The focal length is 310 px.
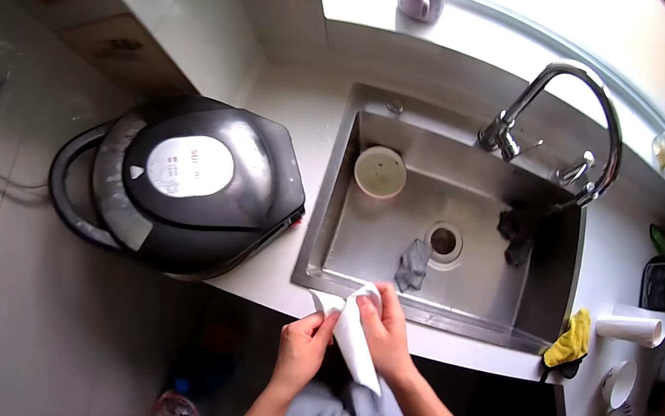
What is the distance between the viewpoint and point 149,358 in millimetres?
815

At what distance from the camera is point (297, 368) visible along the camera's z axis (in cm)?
34.3

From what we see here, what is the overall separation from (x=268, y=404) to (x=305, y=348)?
8.9cm

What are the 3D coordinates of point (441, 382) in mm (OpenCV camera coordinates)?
(740, 1079, 1651)

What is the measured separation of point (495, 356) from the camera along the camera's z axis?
51.3cm

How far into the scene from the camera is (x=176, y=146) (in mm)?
409

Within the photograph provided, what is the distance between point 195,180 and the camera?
1.344ft

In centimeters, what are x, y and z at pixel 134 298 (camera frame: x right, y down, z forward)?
(-52.3, 24.2, 67.4)

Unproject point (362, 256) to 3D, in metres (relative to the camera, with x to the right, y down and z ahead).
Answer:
(0.082, 0.125, 0.808)

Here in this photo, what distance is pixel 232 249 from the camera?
462mm

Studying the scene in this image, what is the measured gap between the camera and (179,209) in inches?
15.37

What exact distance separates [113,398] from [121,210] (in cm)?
79.9

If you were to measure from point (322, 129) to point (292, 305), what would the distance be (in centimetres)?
36.2

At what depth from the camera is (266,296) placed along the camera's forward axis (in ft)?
1.82

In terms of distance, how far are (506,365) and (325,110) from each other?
669mm

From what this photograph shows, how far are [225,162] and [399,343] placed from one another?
35.3 cm

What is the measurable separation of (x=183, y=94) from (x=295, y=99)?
0.839ft

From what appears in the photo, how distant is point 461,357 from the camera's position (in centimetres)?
51.0
